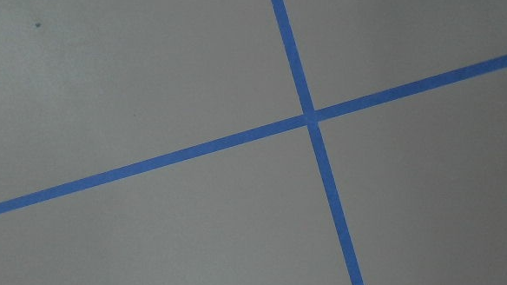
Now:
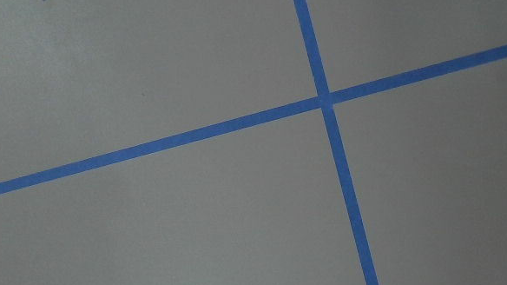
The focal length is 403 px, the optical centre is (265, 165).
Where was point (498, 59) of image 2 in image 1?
[476, 75]
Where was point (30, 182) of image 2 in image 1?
[26, 203]
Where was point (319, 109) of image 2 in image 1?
[305, 127]
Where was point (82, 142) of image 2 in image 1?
[76, 163]
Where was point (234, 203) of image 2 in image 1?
[225, 219]
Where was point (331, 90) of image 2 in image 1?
[316, 108]
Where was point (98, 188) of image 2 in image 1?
[92, 207]
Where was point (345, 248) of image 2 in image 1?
[333, 261]
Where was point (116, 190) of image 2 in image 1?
[110, 209]
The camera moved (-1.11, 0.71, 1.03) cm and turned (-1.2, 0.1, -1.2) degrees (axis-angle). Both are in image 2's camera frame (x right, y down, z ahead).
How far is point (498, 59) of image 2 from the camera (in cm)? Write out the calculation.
Same point in image 1: (476, 75)
Lens distortion: small
Without the rotation = (476, 75) rotated by (1.2, -0.1, 1.2) degrees = (478, 71)
Disparity in x = 478 - 498 = -20 px
Pixels from centre = 478 - 265 = 213 px
Depth = (focal length * move right - pixels from centre * move ahead) / disparity = (403 * (-1.11) - 213 * 1.03) / (-20) = (-447.33 - 219.39) / (-20) = -666.72 / (-20) = 33.3 cm
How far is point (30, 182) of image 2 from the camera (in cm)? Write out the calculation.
Same point in image 1: (26, 203)
Lens distortion: small
Without the rotation = (26, 203) rotated by (1.2, -0.1, 1.2) degrees = (25, 190)
Disparity in y = 190 - 182 = 8 px, too small to triangulate
Estimated depth ≈ 36.8 cm
